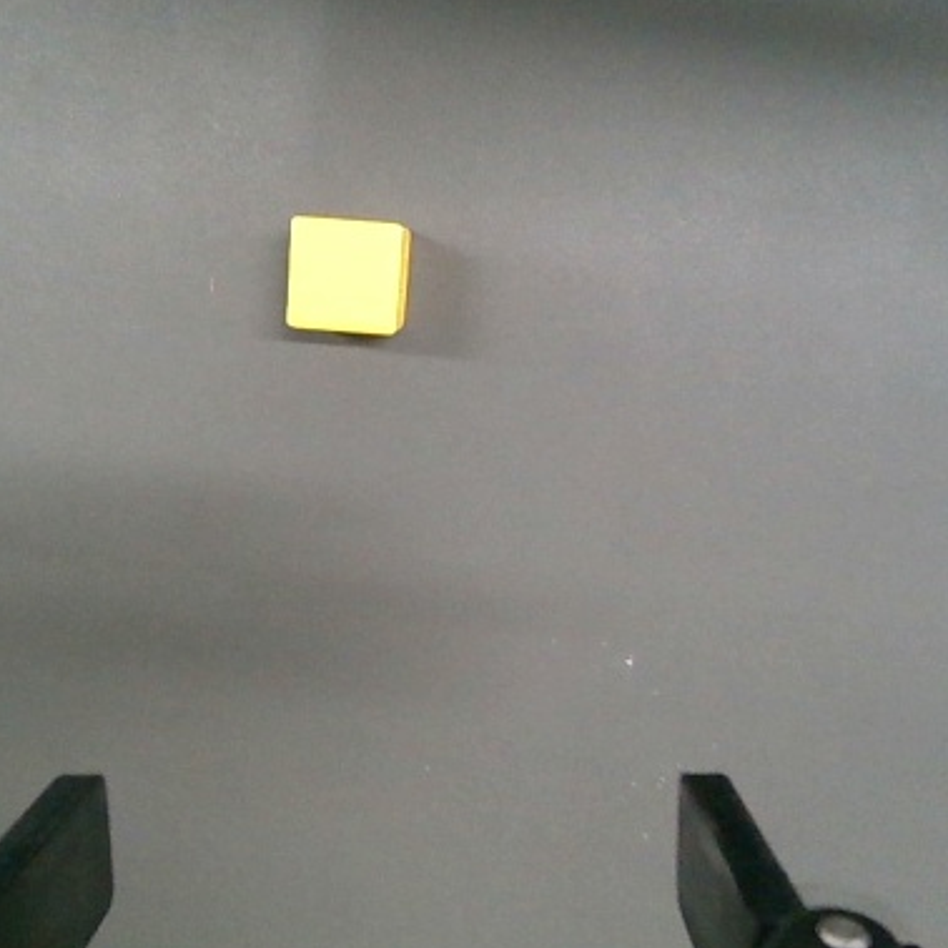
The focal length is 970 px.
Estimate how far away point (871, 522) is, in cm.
49.6
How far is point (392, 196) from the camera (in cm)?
47.5
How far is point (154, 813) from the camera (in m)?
0.55
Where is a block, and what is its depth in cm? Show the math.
Pixel: (344, 262)
Opposite edges: (290, 272), (408, 281)
Size in pixels = √((408 - 290)² + (281 - 272)²) = 118 px
True size ≈ 5.3 cm
Distance from the camera = focal length × true size / size in pixels = 970 × 5.3 / 118 = 43.6 cm
